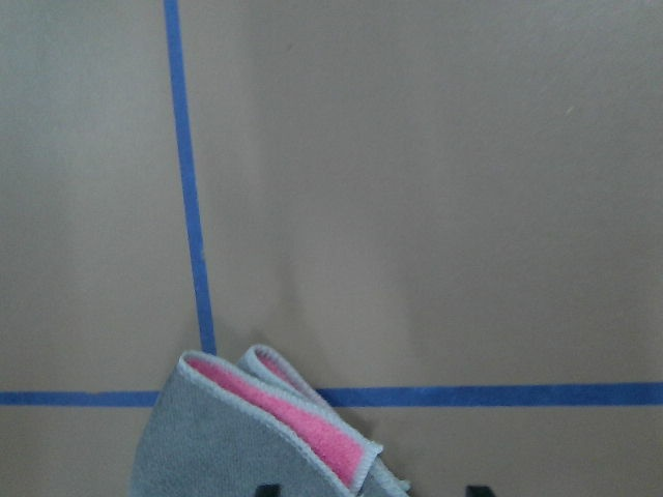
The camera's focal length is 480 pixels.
**Question:** From the camera's point of view, is the surface at column 186, row 391 or the surface at column 540, row 213 farther away?
**Answer:** The surface at column 186, row 391.

**Question:** In this photo, does the surface at column 466, row 460 lie less than 10 centimetres from the point the shot was taken from?
**Answer:** No.

**Question:** From the surface at column 186, row 391, how far is the surface at column 503, row 386, in centimetres? Don't use digits.
**Answer:** Nineteen centimetres.

**Question:** camera to the surface at column 503, row 386 longer than camera to the surface at column 24, row 429?
**Answer:** No.

